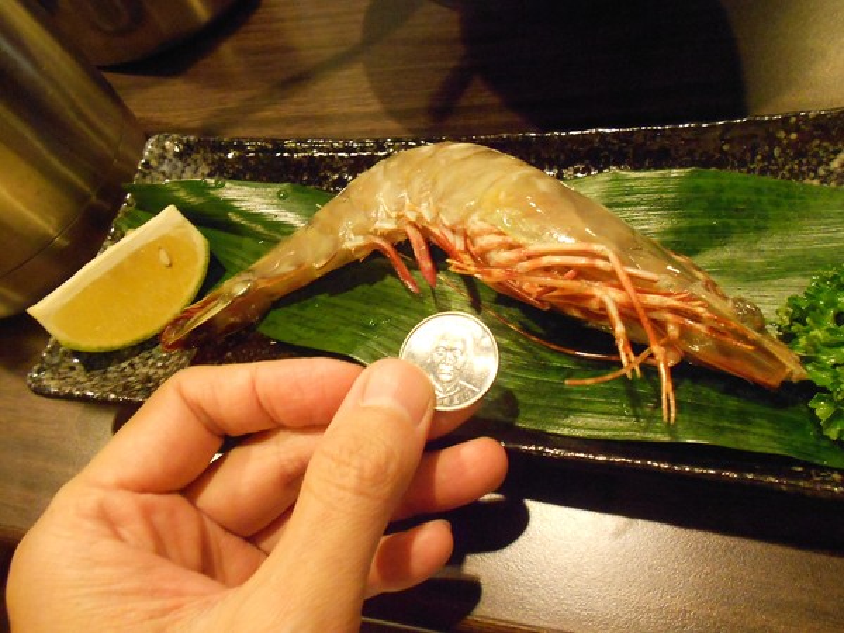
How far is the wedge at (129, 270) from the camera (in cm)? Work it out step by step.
Edge pixels: (61, 346), (204, 236)
True size ≈ 6.4 cm
Apparent size = sqrt((204 - 61)^2 + (346 - 236)^2) = 180 px
Focal length ≈ 630 px
Depth = focal length * true size / apparent size = 630 * 6.4 / 180 = 22.4 cm
